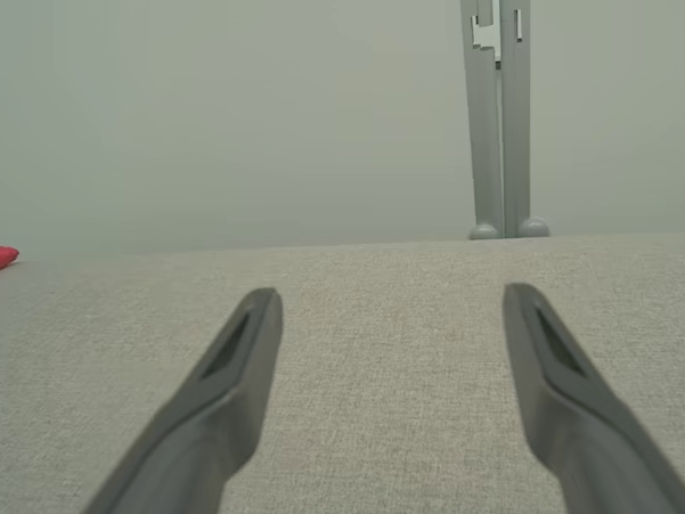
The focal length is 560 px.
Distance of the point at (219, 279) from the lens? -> Roughly 18.0in from the viewpoint.
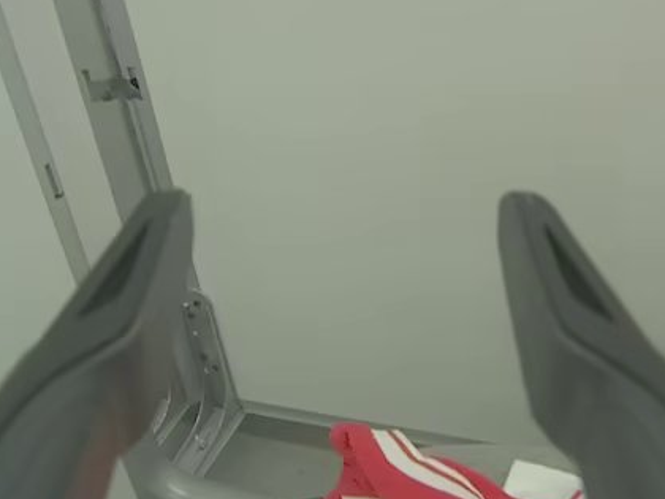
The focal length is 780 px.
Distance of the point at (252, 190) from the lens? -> Roughly 30.1in from the viewpoint.
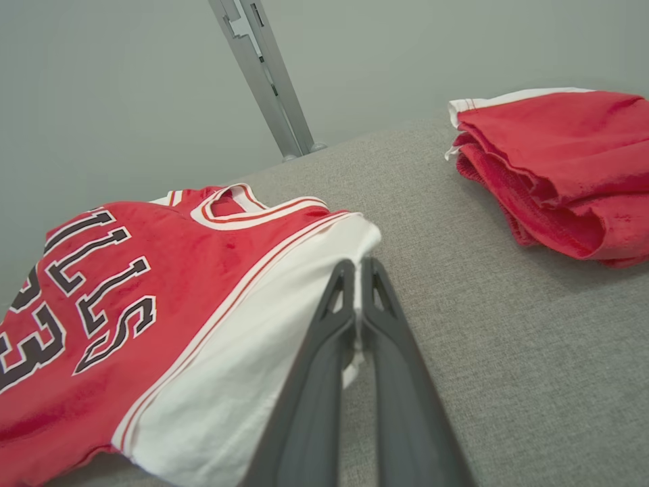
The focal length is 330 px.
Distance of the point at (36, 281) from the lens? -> Roughly 10.2in from the viewpoint.
